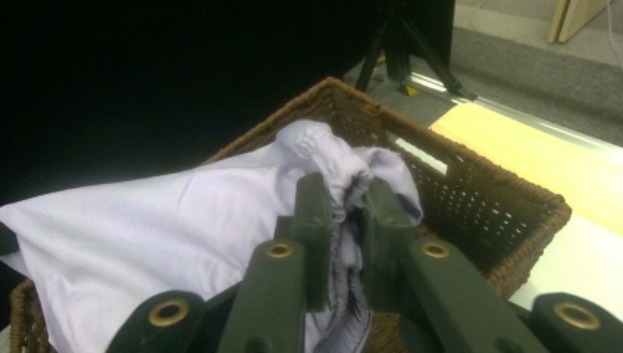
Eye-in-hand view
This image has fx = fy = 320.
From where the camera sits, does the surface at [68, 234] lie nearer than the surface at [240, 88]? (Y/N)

Y

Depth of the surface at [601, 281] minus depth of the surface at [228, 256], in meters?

Relative to the surface at [228, 256], the surface at [601, 281] is further back by 0.131 m.

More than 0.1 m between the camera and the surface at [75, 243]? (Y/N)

Y

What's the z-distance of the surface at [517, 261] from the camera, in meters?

The surface at [517, 261] sits 0.193 m from the camera.

